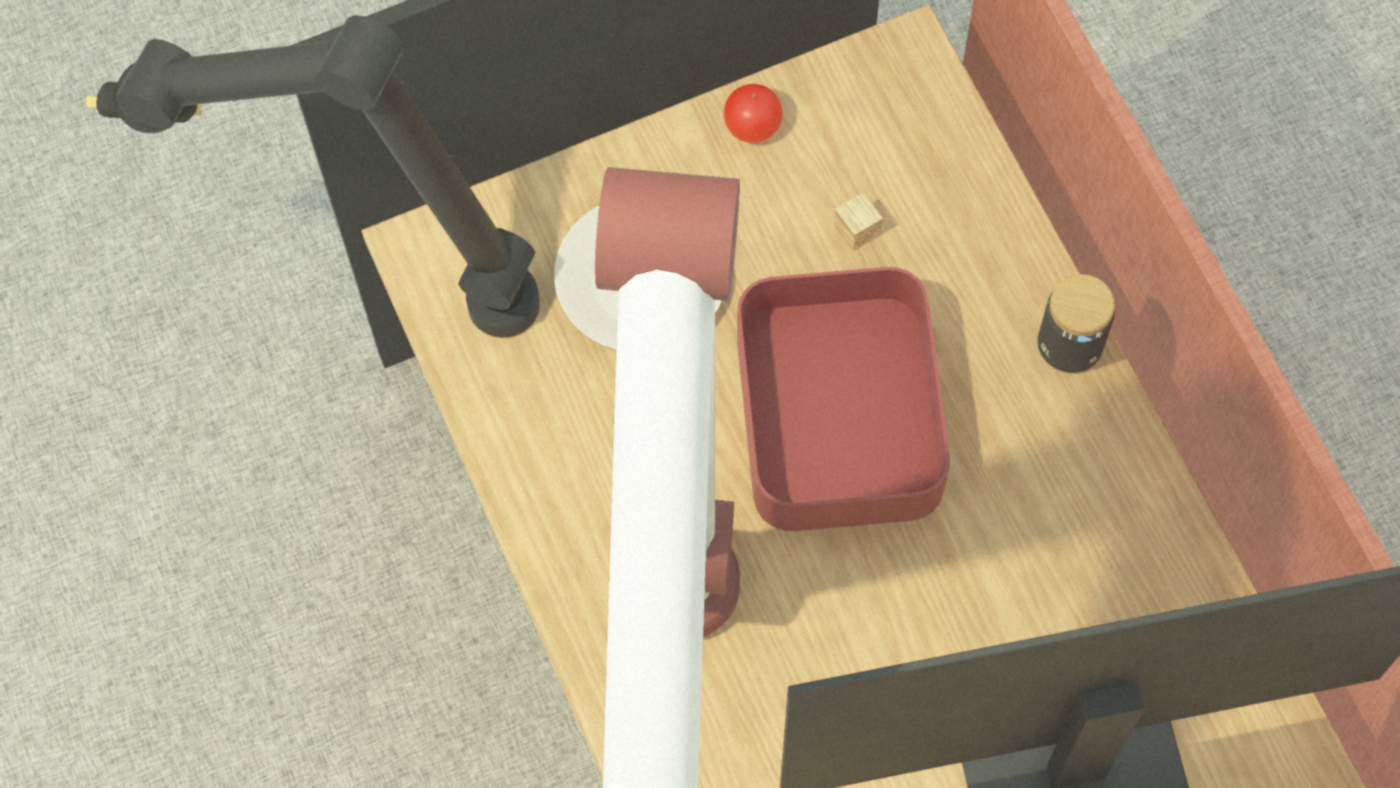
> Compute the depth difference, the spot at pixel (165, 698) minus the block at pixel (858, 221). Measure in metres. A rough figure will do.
The spot at pixel (165, 698) is 0.5 m farther back.
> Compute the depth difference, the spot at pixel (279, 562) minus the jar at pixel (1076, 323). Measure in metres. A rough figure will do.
The spot at pixel (279, 562) is 0.7 m farther back.
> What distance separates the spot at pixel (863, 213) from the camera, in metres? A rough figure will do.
The depth is 2.8 m.
